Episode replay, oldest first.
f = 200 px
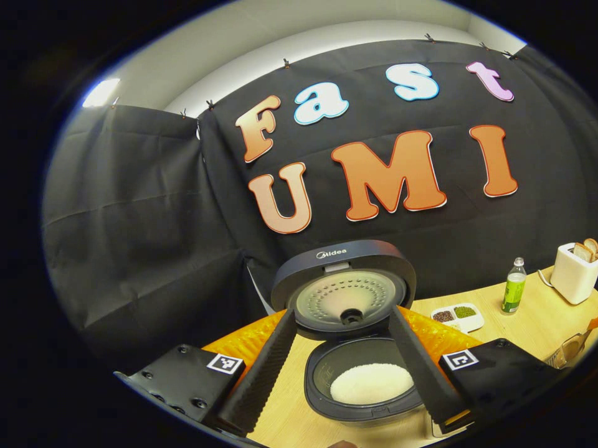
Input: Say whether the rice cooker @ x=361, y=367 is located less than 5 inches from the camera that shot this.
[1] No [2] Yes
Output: 1
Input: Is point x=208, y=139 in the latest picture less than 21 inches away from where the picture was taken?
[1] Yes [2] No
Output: 2
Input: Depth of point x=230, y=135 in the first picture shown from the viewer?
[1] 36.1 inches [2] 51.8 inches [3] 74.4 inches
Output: 1
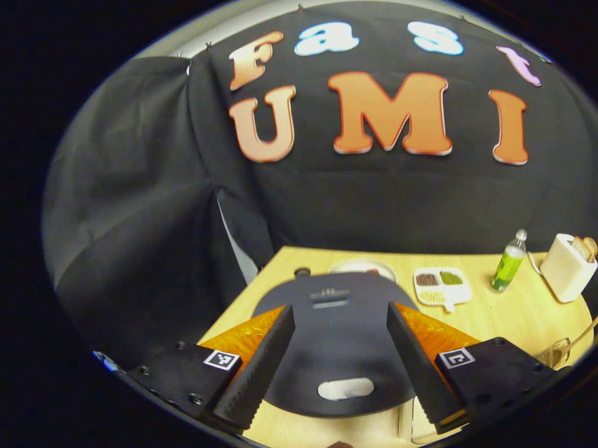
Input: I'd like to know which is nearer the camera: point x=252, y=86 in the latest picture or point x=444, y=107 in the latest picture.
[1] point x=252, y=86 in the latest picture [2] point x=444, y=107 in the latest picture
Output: 2
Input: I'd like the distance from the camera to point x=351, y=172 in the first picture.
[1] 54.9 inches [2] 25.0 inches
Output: 2
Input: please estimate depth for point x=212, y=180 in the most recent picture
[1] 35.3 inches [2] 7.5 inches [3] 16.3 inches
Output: 1
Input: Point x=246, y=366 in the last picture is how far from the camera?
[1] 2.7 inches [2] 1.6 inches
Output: 1
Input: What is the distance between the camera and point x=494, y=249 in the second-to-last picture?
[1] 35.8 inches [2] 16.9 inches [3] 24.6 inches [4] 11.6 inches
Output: 2
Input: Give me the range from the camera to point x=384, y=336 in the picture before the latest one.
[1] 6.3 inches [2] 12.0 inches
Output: 2
